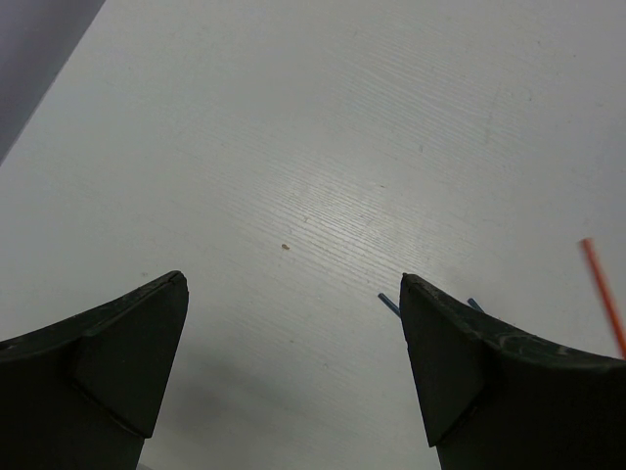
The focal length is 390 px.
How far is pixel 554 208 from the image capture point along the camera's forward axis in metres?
0.348

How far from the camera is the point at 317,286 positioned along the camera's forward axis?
0.328m

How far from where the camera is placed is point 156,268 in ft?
1.060

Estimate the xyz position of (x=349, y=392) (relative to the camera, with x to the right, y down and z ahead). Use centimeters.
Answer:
(3.7, 12.7, 31.8)

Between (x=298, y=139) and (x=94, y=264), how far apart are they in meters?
0.206

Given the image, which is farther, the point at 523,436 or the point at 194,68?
the point at 194,68

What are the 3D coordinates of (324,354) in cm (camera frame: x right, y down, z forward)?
(1.6, 9.7, 32.1)

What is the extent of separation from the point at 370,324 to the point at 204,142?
214 millimetres

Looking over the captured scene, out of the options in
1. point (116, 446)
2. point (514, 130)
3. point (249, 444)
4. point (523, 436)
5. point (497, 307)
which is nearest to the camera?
point (523, 436)

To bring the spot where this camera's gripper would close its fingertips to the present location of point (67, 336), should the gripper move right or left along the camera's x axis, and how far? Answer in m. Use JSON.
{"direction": "left", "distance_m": 0.047}

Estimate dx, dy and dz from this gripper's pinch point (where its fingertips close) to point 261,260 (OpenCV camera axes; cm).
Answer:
(-3.2, 0.2, 17.9)

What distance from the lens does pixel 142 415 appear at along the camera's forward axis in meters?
0.110

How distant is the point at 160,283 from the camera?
12.8cm

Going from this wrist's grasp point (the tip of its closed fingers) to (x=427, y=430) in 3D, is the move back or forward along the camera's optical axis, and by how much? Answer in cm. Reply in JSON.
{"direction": "back", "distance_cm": 3.4}

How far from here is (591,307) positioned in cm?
33.8

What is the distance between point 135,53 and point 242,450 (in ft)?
1.176

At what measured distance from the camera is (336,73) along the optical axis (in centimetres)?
35.5

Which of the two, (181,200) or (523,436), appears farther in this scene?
(181,200)

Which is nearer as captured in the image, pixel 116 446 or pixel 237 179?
pixel 116 446

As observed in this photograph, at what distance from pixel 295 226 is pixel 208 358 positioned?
0.132 metres

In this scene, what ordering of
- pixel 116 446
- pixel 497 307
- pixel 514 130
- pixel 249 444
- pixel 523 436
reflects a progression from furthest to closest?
pixel 514 130
pixel 497 307
pixel 249 444
pixel 116 446
pixel 523 436

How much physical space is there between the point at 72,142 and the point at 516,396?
0.378 meters

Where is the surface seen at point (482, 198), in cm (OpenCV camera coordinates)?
(16.0, -3.7, 34.6)

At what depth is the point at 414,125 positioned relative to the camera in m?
0.352

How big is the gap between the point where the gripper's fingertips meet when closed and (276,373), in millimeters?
193

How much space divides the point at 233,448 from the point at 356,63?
1.160 ft

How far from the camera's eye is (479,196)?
0.346 metres
